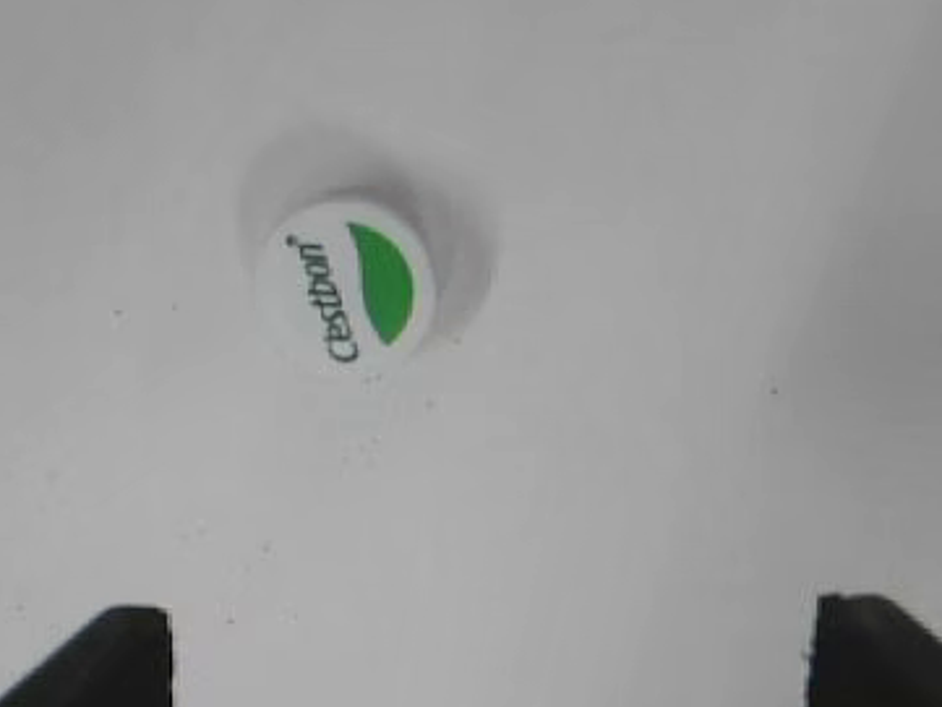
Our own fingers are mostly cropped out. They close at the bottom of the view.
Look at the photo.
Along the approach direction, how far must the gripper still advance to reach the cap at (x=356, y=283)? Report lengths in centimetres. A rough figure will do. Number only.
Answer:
10
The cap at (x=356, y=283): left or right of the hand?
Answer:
left
